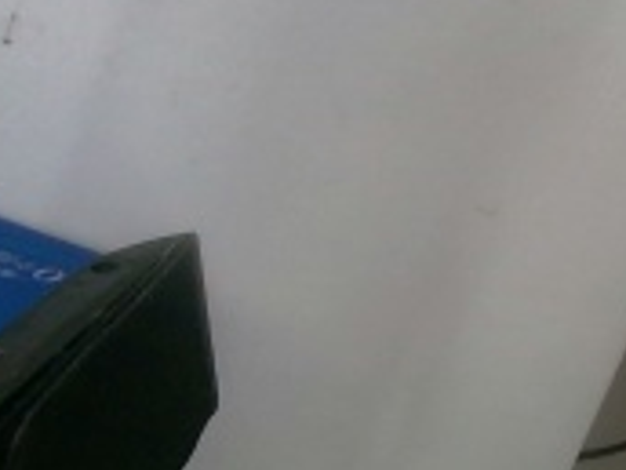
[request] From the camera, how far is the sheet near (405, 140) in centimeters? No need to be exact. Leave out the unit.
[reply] 25
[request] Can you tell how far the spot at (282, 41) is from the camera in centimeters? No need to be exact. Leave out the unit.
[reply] 25
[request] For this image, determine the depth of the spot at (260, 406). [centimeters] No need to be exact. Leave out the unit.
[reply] 28
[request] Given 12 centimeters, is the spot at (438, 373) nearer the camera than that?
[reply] no
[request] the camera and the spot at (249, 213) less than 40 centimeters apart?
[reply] yes
